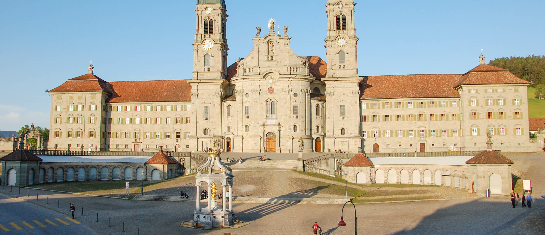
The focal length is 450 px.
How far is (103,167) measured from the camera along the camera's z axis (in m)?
61.3

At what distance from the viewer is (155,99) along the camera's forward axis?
7838cm

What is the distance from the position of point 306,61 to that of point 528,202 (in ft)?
139

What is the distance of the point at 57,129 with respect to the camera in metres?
78.3

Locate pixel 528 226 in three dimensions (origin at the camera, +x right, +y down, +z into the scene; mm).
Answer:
(17096, 7282, 30328)

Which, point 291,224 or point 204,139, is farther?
point 204,139

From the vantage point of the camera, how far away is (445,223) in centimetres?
3167

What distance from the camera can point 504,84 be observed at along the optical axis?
69.0 meters

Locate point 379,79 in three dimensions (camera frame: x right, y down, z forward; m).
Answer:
(18.05, -6.43, 76.75)

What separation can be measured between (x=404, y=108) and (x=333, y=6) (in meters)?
19.9

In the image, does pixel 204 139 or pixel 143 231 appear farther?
pixel 204 139

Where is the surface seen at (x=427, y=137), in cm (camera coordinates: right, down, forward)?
(2438, 315, 7144)

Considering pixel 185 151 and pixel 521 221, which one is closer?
pixel 521 221

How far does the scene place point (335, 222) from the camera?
3316 centimetres

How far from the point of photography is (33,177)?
5612 centimetres

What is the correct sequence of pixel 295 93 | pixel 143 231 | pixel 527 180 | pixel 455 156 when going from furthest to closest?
1. pixel 295 93
2. pixel 455 156
3. pixel 527 180
4. pixel 143 231

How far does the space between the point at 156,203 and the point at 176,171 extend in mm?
17332

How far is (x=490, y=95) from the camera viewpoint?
6925 cm

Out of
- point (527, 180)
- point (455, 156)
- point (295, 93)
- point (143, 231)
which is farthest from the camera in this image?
point (295, 93)

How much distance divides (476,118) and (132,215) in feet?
178

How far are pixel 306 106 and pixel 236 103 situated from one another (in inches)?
446

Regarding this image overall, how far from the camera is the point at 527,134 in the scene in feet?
223

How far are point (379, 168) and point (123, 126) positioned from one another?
45.8 meters
